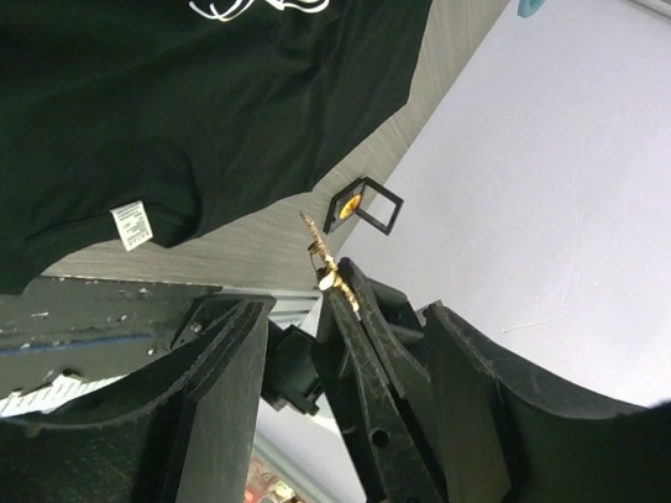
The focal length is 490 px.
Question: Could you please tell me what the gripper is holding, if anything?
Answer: A thin gold-coloured ornament

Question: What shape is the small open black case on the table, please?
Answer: Square, with a square-framed lid

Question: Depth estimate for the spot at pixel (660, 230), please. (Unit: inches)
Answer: 28.7

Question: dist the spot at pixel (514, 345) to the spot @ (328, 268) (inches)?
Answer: 26.4

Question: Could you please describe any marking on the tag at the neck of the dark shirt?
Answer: The white tag has small dark printed markings on it.

